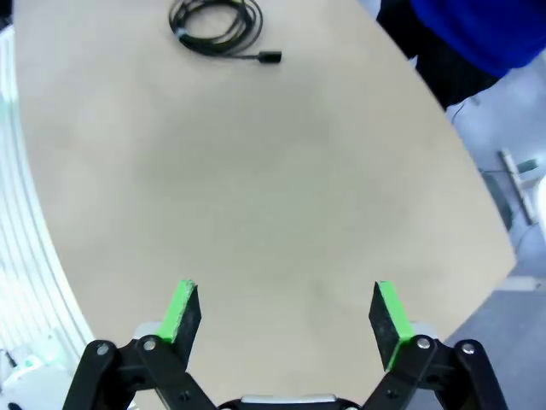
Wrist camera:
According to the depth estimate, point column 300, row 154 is 38.6 cm from the camera.
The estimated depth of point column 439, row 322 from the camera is 37.1 cm.
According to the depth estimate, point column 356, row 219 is 38.1 cm from the camera.
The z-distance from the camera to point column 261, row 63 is 40.1 cm.
